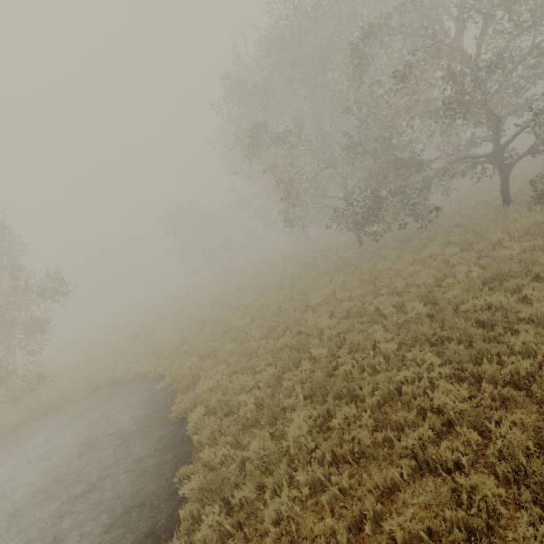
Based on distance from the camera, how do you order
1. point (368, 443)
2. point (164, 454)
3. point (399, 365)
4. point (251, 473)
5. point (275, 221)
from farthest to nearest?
point (275, 221) → point (164, 454) → point (399, 365) → point (251, 473) → point (368, 443)

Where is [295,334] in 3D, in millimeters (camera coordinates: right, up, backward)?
(921, -2445, -10907)

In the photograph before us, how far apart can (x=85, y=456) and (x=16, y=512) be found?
1.76 metres

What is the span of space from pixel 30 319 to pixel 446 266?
70.5 feet

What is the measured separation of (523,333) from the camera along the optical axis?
543 cm

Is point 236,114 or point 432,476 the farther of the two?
point 236,114

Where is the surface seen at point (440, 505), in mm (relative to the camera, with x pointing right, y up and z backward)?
(2218, -3062, -3673)

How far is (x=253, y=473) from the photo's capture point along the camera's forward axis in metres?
5.29

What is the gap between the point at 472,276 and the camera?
9437mm

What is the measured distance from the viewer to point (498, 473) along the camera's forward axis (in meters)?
3.80

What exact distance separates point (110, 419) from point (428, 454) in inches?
438

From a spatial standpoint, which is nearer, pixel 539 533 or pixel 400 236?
pixel 539 533

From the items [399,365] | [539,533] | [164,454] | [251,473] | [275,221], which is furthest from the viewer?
[275,221]

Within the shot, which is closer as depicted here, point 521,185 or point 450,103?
point 450,103

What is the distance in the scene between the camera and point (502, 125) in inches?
575

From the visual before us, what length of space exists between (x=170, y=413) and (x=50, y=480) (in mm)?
3725

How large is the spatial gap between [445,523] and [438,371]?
266 cm

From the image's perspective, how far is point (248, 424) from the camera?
23.5 ft

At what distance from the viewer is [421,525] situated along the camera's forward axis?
12.4ft

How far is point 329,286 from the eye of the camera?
45.0 ft

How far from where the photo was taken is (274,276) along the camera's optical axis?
22.3 m
